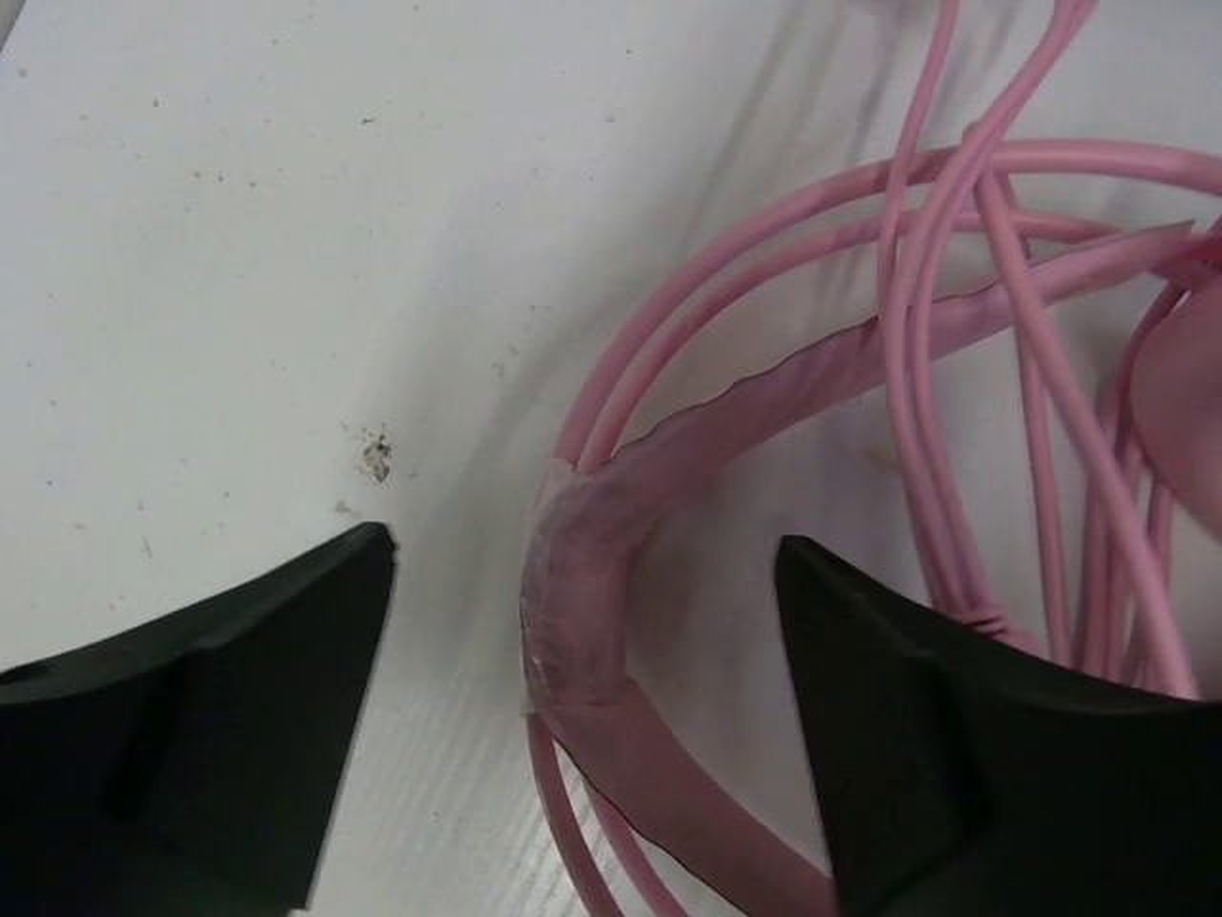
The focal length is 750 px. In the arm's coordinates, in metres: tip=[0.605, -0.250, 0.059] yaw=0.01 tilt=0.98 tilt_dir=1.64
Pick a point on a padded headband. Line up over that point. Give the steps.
Padded headband: at (608, 528)
Going straight down, the gripper lands at: (580, 549)
Offset right in the picture ~ 0.006 m
Offset up in the picture ~ 0.004 m
Picture right, in the arm's axes = (cos(yaw), sin(yaw)) = (cos(0.01), sin(0.01)) = (1.000, 0.010)
Picture up, in the arm's axes = (-sin(yaw), cos(yaw)) = (-0.010, 1.000)
Move = offset right * picture right + offset up * picture up = 0.006 * (1.000, 0.010) + 0.004 * (-0.010, 1.000) = (0.006, 0.004) m
Goal = tip + move = (0.605, -0.250) + (0.006, 0.004) = (0.611, -0.246) m
Distance to move = sqrt(0.006**2 + 0.004**2) = 0.007 m
Lined up already (within 0.02 m)? 0.007 < 0.02, so yes
